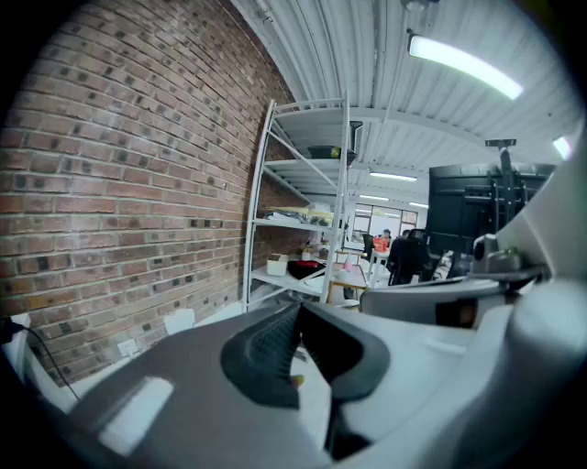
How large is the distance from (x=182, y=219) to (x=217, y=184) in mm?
278

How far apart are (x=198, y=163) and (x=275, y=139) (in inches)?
31.25

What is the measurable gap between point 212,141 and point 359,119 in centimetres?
198.7

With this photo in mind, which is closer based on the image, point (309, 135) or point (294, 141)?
point (309, 135)

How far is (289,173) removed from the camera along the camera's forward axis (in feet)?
3.559

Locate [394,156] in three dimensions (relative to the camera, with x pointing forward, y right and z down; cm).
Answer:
(237.7, 213.6, -172.1)

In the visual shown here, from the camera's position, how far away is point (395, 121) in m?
1.331

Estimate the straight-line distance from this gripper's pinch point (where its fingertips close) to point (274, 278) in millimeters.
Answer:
927

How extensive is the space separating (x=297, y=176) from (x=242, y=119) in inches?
23.92

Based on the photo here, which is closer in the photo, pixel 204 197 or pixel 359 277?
pixel 204 197

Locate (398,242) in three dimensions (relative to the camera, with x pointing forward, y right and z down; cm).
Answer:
(131.1, 111.8, 7.4)

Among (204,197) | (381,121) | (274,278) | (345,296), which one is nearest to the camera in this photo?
(204,197)

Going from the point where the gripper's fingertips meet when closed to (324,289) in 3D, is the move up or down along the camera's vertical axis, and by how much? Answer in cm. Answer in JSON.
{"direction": "down", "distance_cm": 26.4}

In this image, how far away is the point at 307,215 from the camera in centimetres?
90.0

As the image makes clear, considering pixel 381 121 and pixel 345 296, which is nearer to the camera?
pixel 345 296

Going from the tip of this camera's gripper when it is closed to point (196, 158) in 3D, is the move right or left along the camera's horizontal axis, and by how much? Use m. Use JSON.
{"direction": "left", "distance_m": 0.488}

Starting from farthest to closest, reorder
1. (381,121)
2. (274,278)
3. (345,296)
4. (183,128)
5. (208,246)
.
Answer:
(381,121), (345,296), (274,278), (208,246), (183,128)

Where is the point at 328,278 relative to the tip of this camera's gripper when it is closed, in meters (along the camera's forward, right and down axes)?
(0.666, 0.184, 0.201)

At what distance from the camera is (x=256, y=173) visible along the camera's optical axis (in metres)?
0.885

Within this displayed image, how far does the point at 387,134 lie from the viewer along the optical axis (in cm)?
182.9

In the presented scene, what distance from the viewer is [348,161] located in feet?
2.519

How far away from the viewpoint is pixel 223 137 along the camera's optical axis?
2.083 feet

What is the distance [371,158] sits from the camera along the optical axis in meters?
2.770

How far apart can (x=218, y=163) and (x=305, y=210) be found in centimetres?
60.9

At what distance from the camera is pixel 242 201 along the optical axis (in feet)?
2.988

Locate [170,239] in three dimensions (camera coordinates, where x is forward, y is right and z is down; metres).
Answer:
(0.501, -0.569, 0.018)

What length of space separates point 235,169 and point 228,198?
192mm
